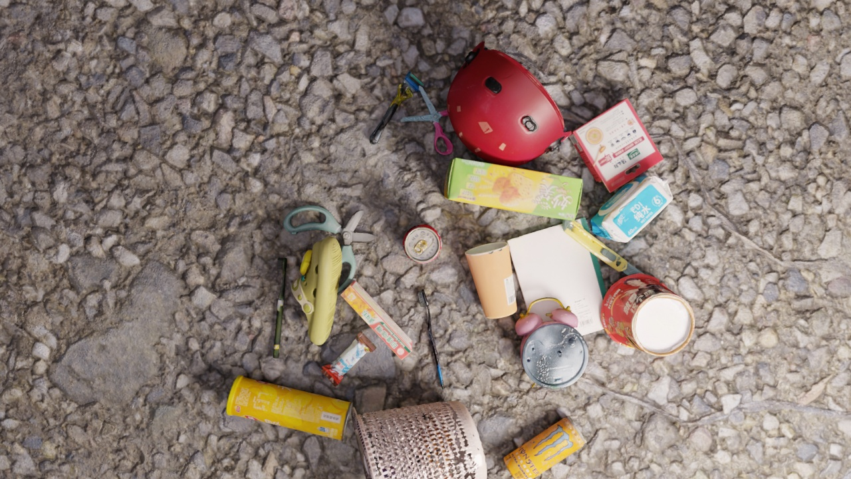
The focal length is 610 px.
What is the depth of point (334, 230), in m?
1.093
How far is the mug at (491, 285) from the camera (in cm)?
108.1
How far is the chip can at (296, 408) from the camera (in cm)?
109.1
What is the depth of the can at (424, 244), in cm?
106.4
